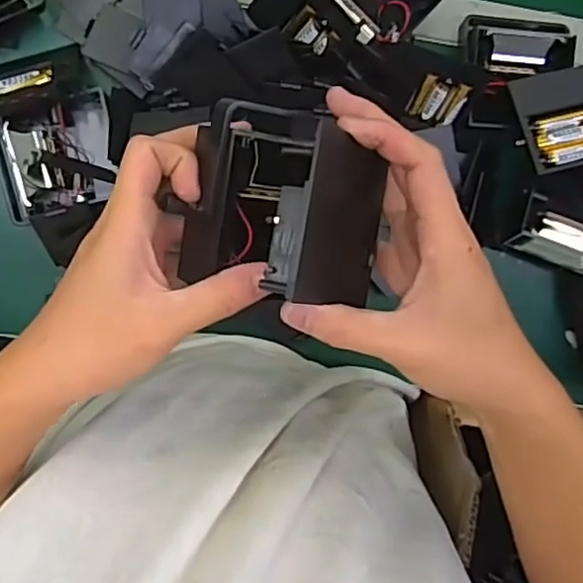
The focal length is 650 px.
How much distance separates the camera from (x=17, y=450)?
0.943ft

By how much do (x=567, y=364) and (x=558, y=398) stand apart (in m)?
0.32

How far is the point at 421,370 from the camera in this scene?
0.30 metres

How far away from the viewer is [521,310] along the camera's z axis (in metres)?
0.61

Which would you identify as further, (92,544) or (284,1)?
(284,1)

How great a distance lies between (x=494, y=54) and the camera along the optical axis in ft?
1.75

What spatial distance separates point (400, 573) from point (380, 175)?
0.634 ft

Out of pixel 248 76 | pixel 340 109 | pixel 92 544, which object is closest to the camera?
pixel 92 544

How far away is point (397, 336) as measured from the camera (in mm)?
295

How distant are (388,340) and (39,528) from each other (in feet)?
0.55

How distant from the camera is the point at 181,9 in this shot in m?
0.49

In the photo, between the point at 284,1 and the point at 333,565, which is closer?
the point at 333,565

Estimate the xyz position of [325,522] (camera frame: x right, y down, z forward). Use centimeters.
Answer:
(1.5, 10.7, 32.6)

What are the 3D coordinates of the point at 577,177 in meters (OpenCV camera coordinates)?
(0.230, -0.095, 0.533)

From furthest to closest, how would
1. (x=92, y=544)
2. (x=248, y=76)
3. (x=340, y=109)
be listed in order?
(x=248, y=76) → (x=340, y=109) → (x=92, y=544)

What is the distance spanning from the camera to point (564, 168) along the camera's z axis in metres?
0.52

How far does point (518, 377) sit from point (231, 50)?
310 mm

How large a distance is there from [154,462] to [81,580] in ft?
0.23

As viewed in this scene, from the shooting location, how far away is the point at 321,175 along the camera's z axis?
27.2cm

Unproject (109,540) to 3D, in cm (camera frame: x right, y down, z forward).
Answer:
(-7.7, 10.3, 28.3)

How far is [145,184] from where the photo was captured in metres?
0.29

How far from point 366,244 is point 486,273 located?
0.06 metres

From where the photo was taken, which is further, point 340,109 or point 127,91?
point 127,91
